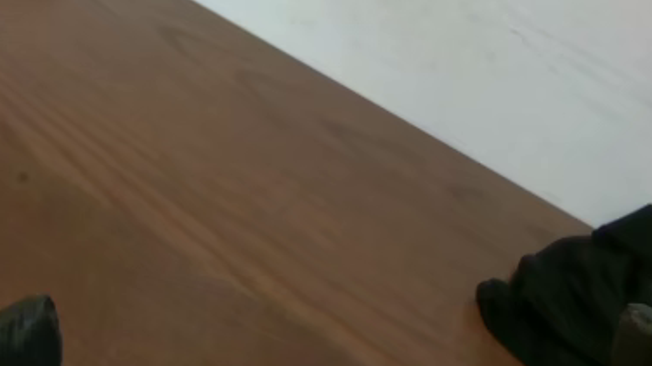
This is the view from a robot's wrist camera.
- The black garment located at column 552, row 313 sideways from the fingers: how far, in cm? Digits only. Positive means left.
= -14.9
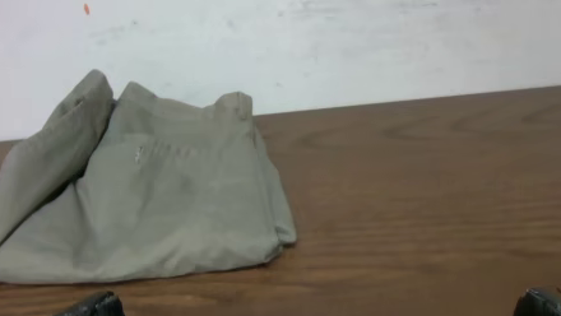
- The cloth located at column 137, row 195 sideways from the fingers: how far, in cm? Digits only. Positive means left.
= 17.1
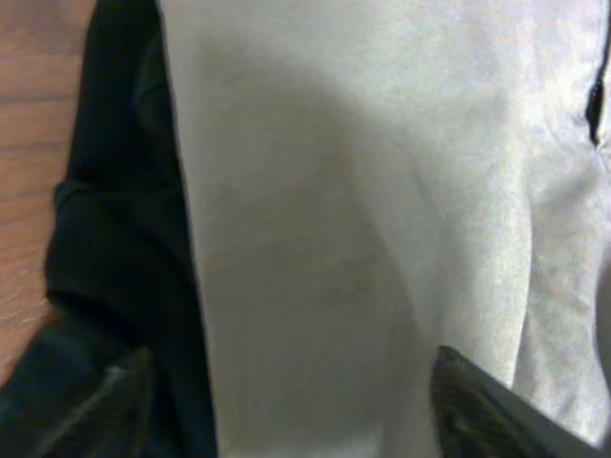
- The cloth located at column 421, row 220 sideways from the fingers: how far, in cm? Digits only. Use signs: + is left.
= -3.8
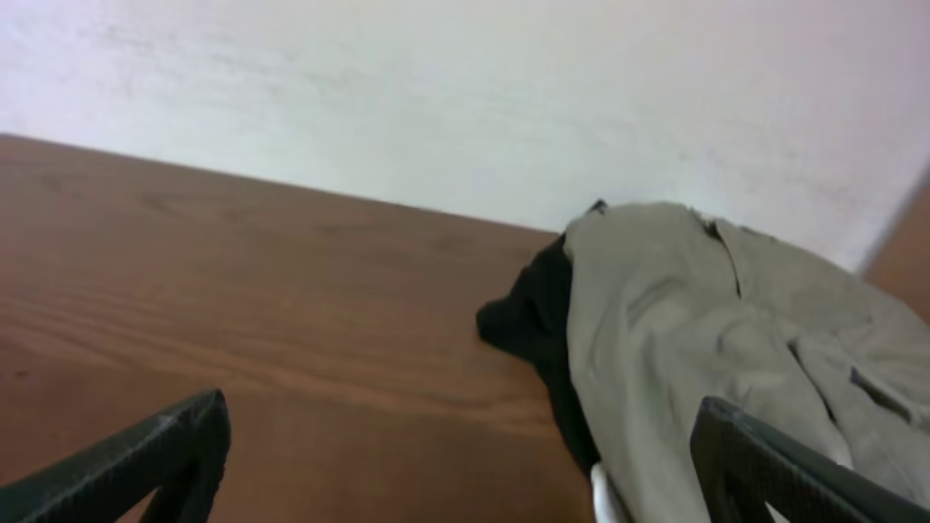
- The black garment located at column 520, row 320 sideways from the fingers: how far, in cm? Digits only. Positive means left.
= -5.0
